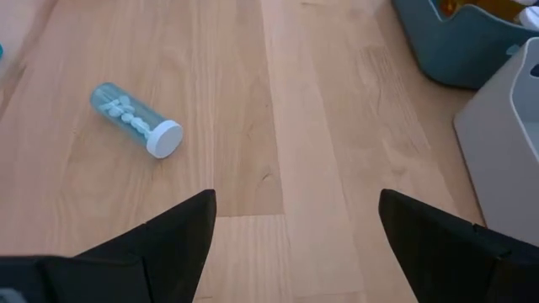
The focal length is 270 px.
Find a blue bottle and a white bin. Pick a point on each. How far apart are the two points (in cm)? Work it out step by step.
Blue bottle: pixel (154, 130), depth ≈ 17.0 cm
White bin: pixel (497, 121), depth ≈ 20.8 cm
Offset in the image plane ≈ 24.8 cm
Depth offset = 20.8 − 17.0 = 3.8 cm
Distance = √(offset in the image plane² + depth offset²) = √(24.8² + 3.8²) = 25.1 cm
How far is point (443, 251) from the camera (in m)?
0.072
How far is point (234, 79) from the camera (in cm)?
23.6
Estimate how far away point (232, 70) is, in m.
0.241
